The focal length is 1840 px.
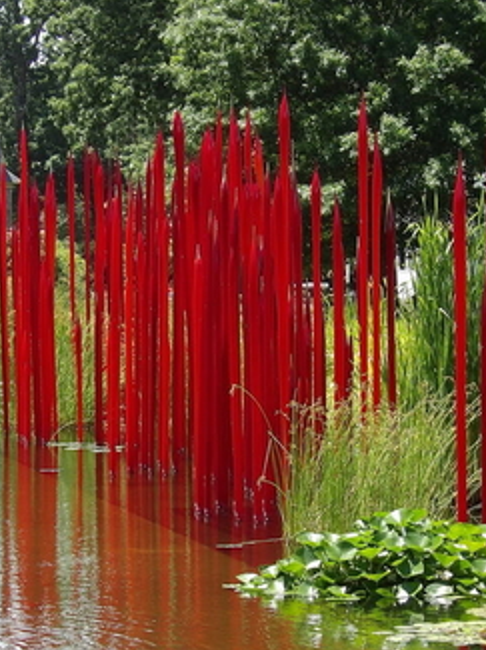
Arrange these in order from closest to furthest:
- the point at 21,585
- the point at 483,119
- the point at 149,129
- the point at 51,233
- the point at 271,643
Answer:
the point at 271,643, the point at 21,585, the point at 51,233, the point at 483,119, the point at 149,129

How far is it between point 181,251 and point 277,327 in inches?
51.9

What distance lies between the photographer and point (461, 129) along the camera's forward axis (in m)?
24.8

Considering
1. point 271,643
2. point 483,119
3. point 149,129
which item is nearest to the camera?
point 271,643

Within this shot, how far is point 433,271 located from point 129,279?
2.42 m

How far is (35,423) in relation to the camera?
12779 millimetres

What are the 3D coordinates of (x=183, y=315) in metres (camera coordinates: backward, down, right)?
(-10.37, -0.06, -0.34)

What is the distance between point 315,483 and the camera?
8009mm

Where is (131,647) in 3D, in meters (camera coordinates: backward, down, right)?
(-6.10, 1.07, -0.37)

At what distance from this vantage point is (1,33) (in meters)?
51.3

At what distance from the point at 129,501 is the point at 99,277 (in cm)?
267

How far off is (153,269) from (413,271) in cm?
162

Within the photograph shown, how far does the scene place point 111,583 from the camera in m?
7.31

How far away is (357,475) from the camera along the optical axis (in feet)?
25.7

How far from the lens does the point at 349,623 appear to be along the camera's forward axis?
21.3ft

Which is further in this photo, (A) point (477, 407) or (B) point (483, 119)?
(B) point (483, 119)

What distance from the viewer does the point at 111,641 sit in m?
6.18

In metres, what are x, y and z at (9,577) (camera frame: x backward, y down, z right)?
(-7.50, 1.03, -0.95)

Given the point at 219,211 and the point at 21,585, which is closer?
the point at 21,585

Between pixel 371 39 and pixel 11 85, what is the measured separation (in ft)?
101

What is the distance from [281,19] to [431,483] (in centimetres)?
2021

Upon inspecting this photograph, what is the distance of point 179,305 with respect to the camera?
9.81 m

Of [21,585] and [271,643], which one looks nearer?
[271,643]
